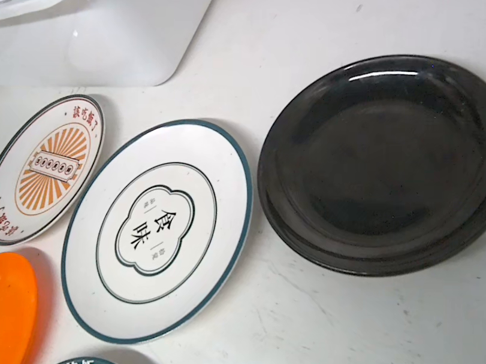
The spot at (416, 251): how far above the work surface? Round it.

Its height is 0.02 meters.

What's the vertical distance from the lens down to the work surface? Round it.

It's 0.25 meters up.

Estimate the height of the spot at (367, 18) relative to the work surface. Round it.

Its height is 0.00 meters.

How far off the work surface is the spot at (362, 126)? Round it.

Its height is 0.00 meters.

